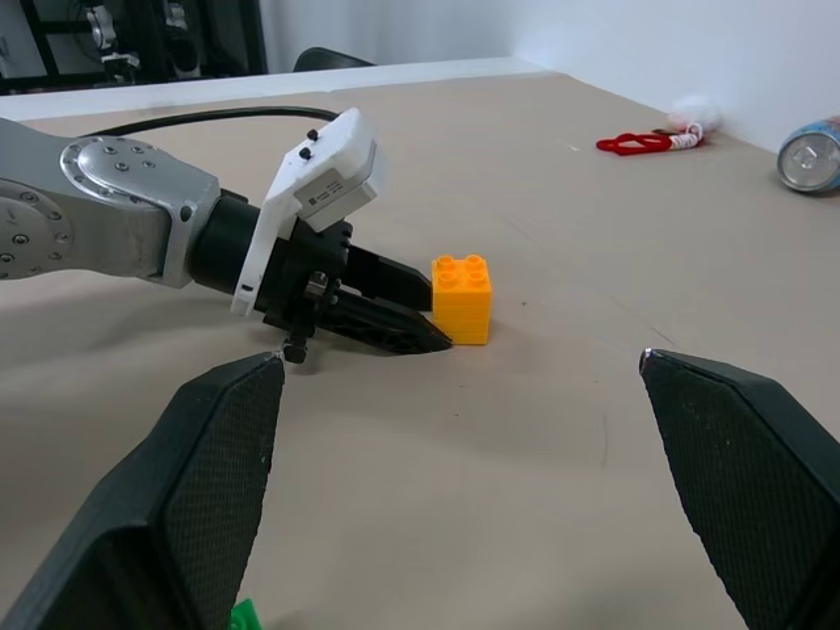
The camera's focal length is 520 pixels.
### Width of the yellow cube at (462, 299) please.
About 3.2 cm, judging by the image.

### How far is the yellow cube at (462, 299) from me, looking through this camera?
27.5 cm.

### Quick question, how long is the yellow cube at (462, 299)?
I make the yellow cube at (462, 299) about 5.0 cm.

